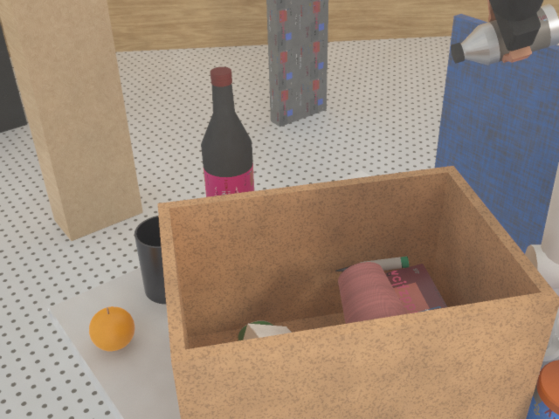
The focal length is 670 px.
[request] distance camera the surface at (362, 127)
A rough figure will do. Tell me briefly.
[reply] Estimated at 284cm.
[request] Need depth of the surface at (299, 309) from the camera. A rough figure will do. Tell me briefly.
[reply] The depth is 94cm.
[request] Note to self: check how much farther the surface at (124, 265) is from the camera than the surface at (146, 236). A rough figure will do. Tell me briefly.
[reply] The surface at (124, 265) is 113cm farther back.
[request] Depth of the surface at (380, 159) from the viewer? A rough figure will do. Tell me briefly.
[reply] About 262cm.
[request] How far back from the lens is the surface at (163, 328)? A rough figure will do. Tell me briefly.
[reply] I'd estimate 94cm.
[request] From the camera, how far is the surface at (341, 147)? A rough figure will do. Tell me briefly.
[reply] Somewhere near 271cm.
